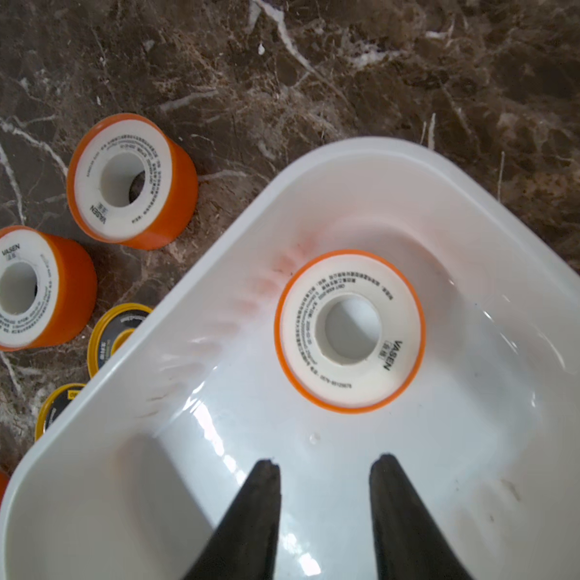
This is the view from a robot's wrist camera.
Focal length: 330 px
**Question:** Wider than 6 cm? I mean the orange sealing tape spool at <150, 212>. True or false?
**Answer:** true

